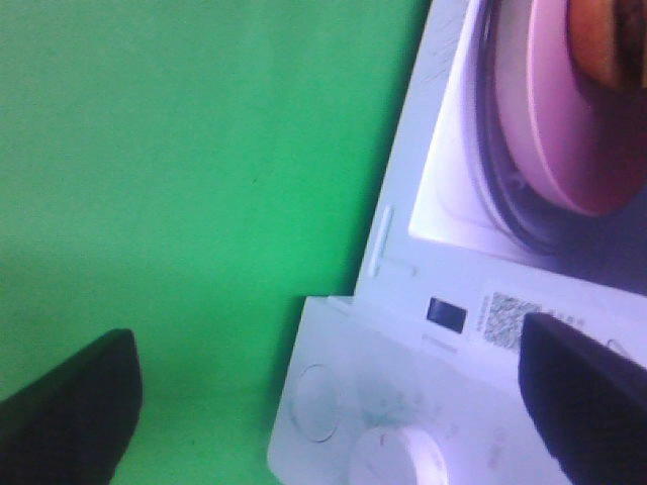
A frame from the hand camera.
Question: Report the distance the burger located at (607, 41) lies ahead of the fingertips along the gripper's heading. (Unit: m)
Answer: 0.203 metres.

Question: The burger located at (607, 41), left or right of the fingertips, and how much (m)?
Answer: Right 0.165 metres.

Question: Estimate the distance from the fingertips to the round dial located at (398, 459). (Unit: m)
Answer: 0.092 metres.

